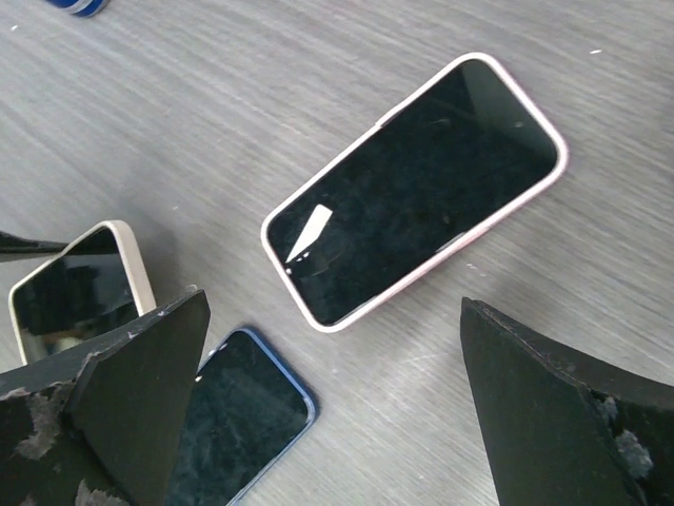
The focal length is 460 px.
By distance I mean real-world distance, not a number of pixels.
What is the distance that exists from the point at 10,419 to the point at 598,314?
0.217 m

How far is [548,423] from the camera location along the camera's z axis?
8.6cm

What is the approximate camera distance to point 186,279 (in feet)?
0.957

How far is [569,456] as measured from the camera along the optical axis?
0.078 meters

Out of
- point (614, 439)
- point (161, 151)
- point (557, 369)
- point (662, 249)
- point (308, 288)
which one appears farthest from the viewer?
point (161, 151)

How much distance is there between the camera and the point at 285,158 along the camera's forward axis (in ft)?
0.873

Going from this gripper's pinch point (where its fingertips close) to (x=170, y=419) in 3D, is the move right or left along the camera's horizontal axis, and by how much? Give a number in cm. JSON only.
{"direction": "left", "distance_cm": 4.2}

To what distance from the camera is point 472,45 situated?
0.747ft

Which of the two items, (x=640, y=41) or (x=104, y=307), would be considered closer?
(x=640, y=41)

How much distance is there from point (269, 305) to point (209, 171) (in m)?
0.093

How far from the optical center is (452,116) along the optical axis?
22.1 centimetres

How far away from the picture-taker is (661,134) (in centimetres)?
19.7

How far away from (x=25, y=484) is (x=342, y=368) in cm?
19.3

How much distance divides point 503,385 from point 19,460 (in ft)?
0.317

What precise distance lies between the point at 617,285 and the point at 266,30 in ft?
0.770

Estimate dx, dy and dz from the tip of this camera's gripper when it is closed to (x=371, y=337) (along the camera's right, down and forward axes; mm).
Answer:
(20, 28, 96)

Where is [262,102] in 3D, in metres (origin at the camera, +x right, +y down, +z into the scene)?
(-0.044, -0.090, 0.273)

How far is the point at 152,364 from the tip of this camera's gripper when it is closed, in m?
0.060

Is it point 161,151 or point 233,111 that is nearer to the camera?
point 233,111

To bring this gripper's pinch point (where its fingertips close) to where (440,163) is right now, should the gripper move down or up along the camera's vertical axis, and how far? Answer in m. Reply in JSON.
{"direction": "up", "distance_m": 0.061}

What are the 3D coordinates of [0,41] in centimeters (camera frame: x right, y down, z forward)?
(-27.1, -17.0, 36.5)

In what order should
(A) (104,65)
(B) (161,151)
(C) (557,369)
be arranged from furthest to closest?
(A) (104,65), (B) (161,151), (C) (557,369)

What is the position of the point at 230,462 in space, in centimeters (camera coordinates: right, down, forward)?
(-6.4, 12.5, 27.0)

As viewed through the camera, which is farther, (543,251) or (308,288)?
(308,288)

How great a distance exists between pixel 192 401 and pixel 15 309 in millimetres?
163

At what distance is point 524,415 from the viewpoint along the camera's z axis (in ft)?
0.319

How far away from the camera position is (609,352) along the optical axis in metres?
0.203
